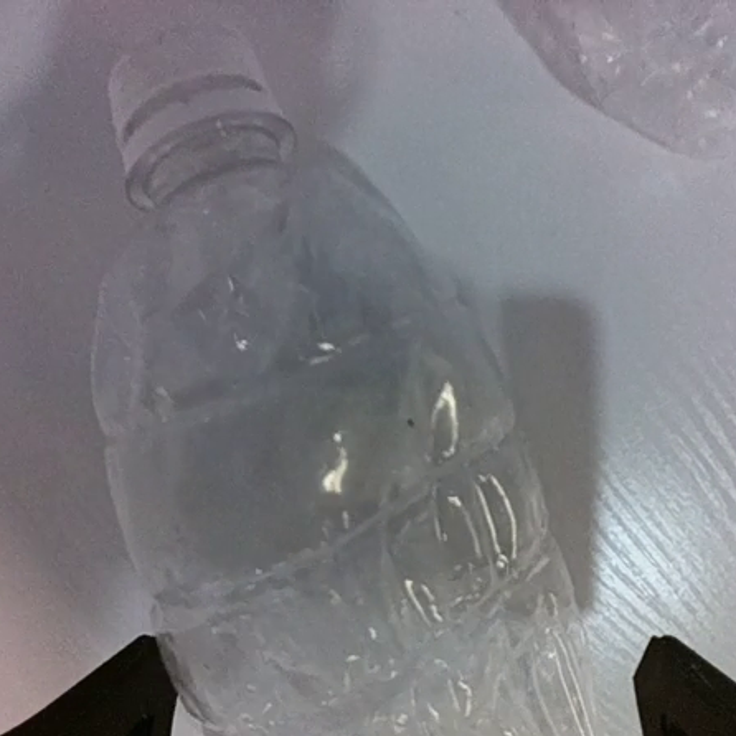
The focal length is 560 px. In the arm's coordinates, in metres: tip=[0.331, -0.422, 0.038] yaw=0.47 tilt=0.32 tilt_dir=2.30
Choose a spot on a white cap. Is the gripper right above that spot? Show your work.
White cap: pixel (188, 75)
Where the gripper would land: (418, 585)
Error right in the picture ≈ -0.057 m
Error up in the picture ≈ 0.126 m
Picture right, in the arm's axes = (cos(yaw), sin(yaw)) = (cos(0.47), sin(0.47)) = (0.892, 0.453)
Picture up, in the arm's axes = (-sin(yaw), cos(yaw)) = (-0.453, 0.892)
Move = error right * picture right + error up * picture up = -0.057 * (0.892, 0.453) + 0.126 * (-0.453, 0.892) = (-0.108, 0.087) m
Goal = tip + move = (0.331, -0.422) + (-0.108, 0.087) = (0.223, -0.335) m
Distance to move = sqrt((-0.108)^2 + 0.087^2) = 0.139 m
Lined up (within 0.02 m)? 0.139 >= 0.02, so no
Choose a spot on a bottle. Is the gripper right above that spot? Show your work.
Bottle: pixel (710, 78)
Where the gripper would land: (418, 585)
Error right in the picture ≈ 0.070 m
Error up in the picture ≈ 0.124 m
Picture right, in the arm's axes = (cos(yaw), sin(yaw)) = (cos(0.47), sin(0.47)) = (0.892, 0.453)
Picture up, in the arm's axes = (-sin(yaw), cos(yaw)) = (-0.453, 0.892)
Move = error right * picture right + error up * picture up = 0.070 * (0.892, 0.453) + 0.124 * (-0.453, 0.892) = (0.006, 0.142) m
Goal = tip + move = (0.331, -0.422) + (0.006, 0.142) = (0.337, -0.280) m
Distance to move = sqrt(0.006^2 + 0.142^2) = 0.142 m
Lined up (within 0.02 m)? 0.142 >= 0.02, so no
